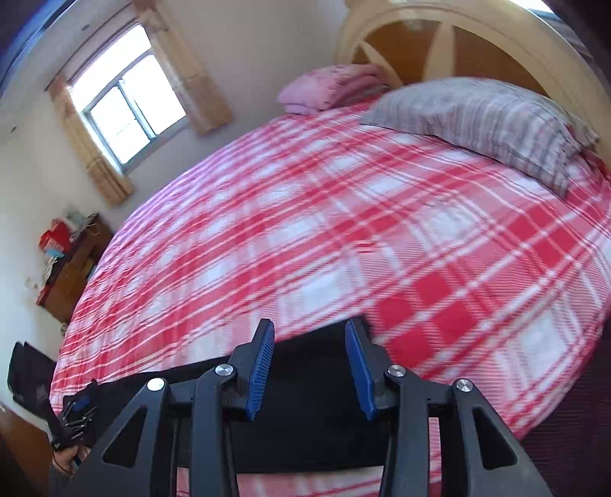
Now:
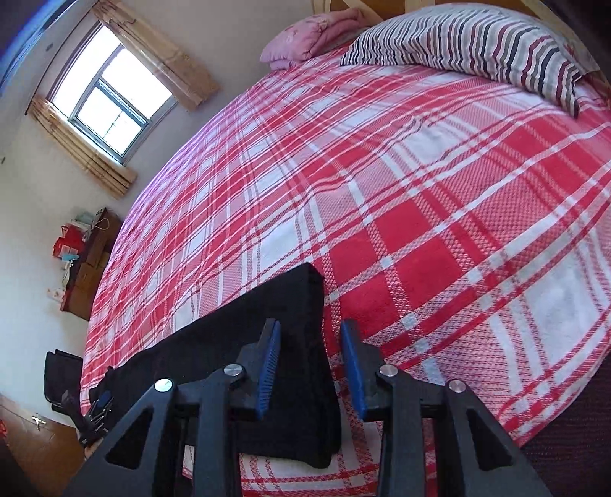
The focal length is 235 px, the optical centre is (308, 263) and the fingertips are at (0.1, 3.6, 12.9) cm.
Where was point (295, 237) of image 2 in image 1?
[339, 289]
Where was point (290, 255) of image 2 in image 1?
[335, 304]
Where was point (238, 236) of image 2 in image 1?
[271, 278]
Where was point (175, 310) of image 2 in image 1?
[193, 339]
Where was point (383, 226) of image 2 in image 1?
[418, 289]
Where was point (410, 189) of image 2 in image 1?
[437, 260]
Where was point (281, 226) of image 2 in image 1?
[323, 277]
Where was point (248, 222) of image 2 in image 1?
[280, 266]
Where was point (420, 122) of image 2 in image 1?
[442, 202]
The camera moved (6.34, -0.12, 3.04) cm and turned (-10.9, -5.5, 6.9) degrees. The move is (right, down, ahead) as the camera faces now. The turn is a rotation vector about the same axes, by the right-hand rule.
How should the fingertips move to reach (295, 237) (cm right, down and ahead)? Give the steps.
Same point in image 1: (339, 289)
Lens distortion: small
Without the rotation = (339, 289) rotated by (10.9, 5.5, -6.9) degrees = (363, 239)
Parallax in x = 363 - 295 = 68 px
Pixels from centre = 363 - 308 = 55 px
Depth = (focal length · move right - pixels from centre · move ahead) / parallax = (235 · 6.34 - 55 · 3.04) / 68 = (1489.9 - 167.2) / 68 = 1322.7 / 68 = 19.5 cm
Right of the camera = (x - centre x) · depth / focal length = (295 - 308) · 19.5 / 235 = -1.1 cm
Down from the camera = (y - centre y) · depth / focal length = (237 - 263) · 19.5 / 235 = -2.2 cm
From the fingertips = (right, down, depth) - fingertips = (-1.1, -2.2, 19.5) - (0.1, 3.6, 12.9) = (-1.2, -5.8, 6.6) cm
Between the fingers? no
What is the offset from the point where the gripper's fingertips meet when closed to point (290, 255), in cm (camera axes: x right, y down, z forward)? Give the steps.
Same point in image 1: (335, 304)
Lens distortion: small
Without the rotation = (335, 304) rotated by (10.9, 5.5, -6.9) degrees = (360, 254)
Parallax in x = 360 - 290 = 70 px
Pixels from centre = 360 - 308 = 52 px
Depth = (focal length · move right - pixels from centre · move ahead) / parallax = (235 · 6.34 - 52 · 3.04) / 70 = (1489.9 - 158.08) / 70 = 1331.82 / 70 = 19.0 cm
Right of the camera = (x - centre x) · depth / focal length = (290 - 308) · 19.0 / 235 = -1.5 cm
Down from the camera = (y - centre y) · depth / focal length = (255 - 263) · 19.0 / 235 = -0.6 cm
From the fingertips = (right, down, depth) - fingertips = (-1.5, -0.6, 19.0) - (0.1, 3.6, 12.9) = (-1.6, -4.2, 6.1) cm
Between the fingers? no
